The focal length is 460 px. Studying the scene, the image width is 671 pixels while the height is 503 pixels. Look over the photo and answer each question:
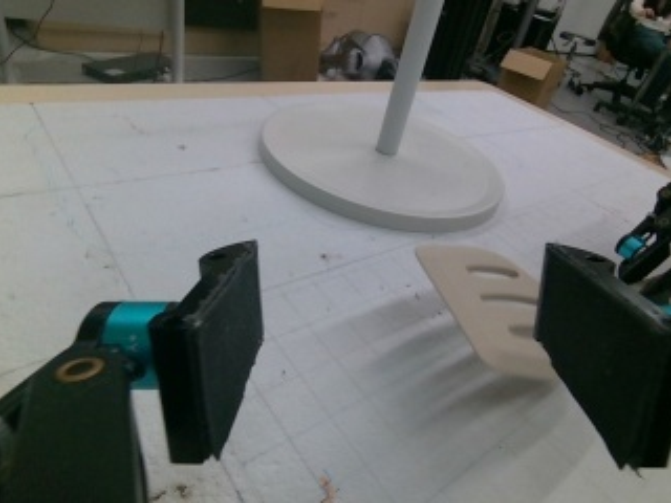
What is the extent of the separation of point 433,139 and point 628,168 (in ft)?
0.895

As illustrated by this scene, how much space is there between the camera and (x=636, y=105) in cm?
329.9

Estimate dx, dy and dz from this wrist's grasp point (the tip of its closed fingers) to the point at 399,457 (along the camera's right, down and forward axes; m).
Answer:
(0.011, 0.075, 0.067)

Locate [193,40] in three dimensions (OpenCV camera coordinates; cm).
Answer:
(-74.4, -111.3, 242.8)

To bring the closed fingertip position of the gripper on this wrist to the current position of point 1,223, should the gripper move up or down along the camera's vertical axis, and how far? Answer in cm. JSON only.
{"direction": "up", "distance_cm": 2.2}

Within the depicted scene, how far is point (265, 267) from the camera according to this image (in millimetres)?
257

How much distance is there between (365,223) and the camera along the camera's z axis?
1.027 ft

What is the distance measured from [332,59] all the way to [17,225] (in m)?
2.601

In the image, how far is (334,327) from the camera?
0.230 meters

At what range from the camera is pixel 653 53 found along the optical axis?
3255 millimetres

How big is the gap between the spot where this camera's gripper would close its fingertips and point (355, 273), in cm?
15.5

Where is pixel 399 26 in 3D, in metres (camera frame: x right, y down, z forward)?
(0.435, -1.527, 3.054)

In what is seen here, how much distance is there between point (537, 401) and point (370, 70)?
255.8 cm

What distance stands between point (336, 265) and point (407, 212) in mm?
74

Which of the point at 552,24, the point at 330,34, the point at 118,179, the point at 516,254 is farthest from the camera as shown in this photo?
the point at 552,24

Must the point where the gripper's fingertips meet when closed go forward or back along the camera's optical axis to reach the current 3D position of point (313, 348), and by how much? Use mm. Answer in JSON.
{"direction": "forward", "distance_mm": 103}

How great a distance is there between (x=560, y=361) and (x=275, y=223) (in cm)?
22.0

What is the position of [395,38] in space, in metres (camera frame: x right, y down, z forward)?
(0.412, -1.460, 3.096)

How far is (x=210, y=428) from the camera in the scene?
0.240 feet

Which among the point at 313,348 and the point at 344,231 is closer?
the point at 313,348

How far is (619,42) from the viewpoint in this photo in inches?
132.91

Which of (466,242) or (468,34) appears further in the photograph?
(468,34)

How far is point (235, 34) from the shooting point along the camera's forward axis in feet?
8.202

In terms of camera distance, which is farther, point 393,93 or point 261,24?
point 261,24

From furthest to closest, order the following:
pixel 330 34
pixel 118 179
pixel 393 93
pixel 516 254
1. pixel 330 34
2. pixel 393 93
3. pixel 516 254
4. pixel 118 179

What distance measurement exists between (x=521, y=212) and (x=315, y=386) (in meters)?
0.256

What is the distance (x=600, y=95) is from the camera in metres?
3.593
